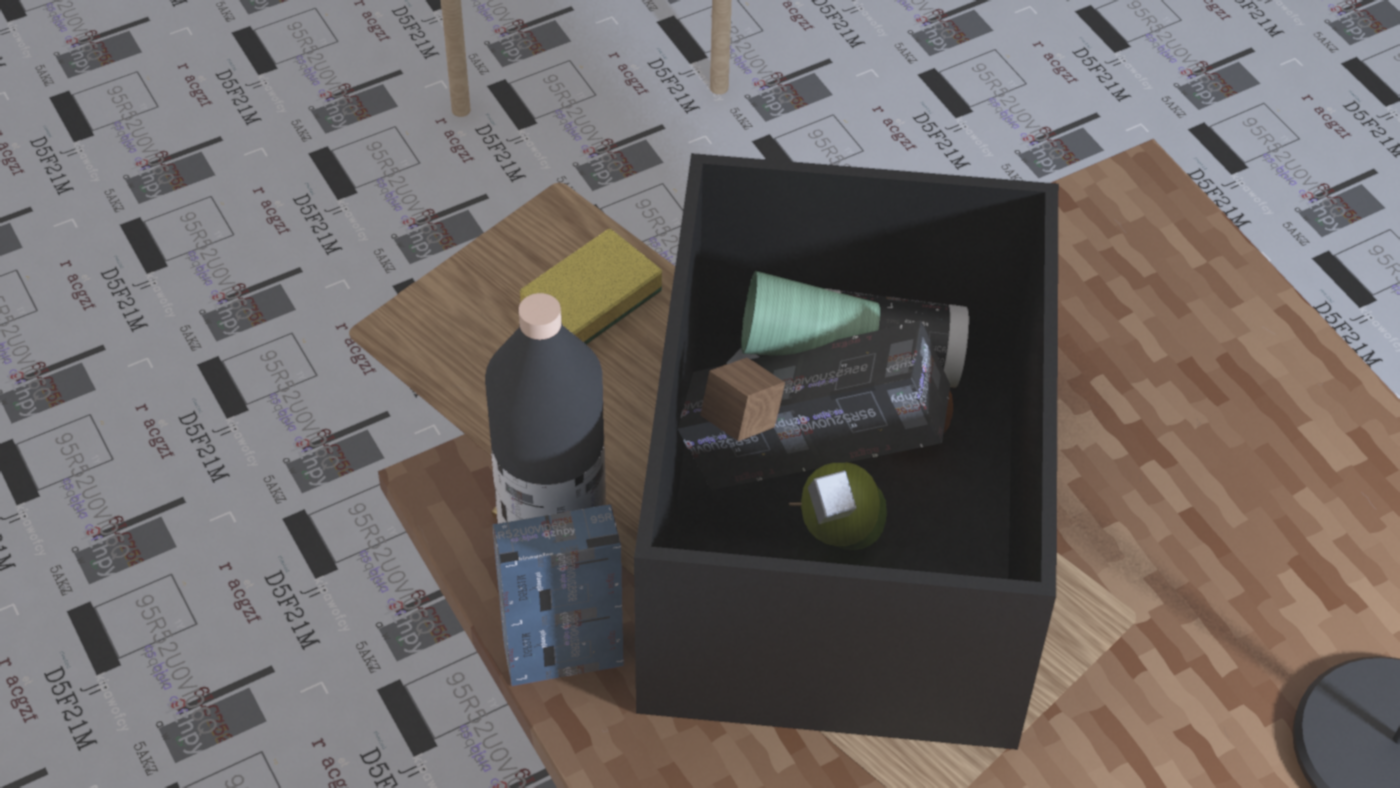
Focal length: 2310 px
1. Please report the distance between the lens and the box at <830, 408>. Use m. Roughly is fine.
1.8 m
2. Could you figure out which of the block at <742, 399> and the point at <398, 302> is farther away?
the point at <398, 302>
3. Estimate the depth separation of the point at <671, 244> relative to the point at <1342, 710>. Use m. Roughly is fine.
1.4 m
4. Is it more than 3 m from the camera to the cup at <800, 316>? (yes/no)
no
